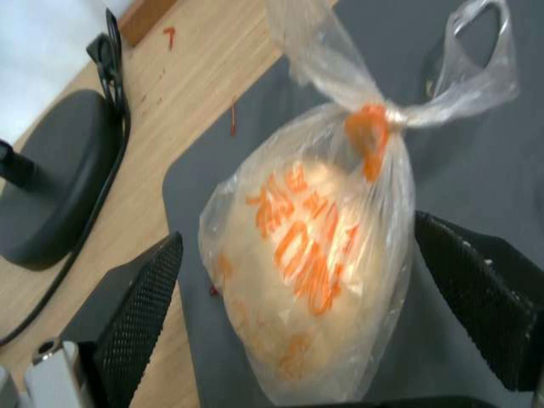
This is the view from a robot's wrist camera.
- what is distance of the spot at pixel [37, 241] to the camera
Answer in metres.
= 0.251
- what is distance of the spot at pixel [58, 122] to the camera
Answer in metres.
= 0.303
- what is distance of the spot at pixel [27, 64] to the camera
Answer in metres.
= 0.325
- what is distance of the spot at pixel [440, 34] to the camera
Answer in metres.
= 0.164
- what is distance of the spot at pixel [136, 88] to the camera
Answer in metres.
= 0.308
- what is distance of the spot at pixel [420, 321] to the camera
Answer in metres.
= 0.124
